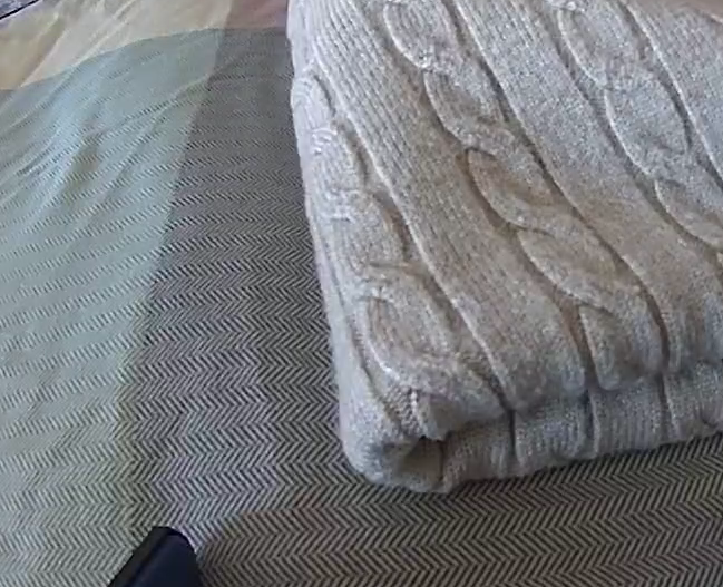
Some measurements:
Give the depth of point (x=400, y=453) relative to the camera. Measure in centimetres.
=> ~10.6 centimetres
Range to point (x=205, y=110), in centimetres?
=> ~20.1 centimetres
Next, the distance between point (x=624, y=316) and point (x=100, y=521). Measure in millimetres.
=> ~99 millimetres
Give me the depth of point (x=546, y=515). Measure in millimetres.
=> ~107 millimetres
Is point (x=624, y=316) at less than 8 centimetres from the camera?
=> No
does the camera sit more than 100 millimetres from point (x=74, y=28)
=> Yes
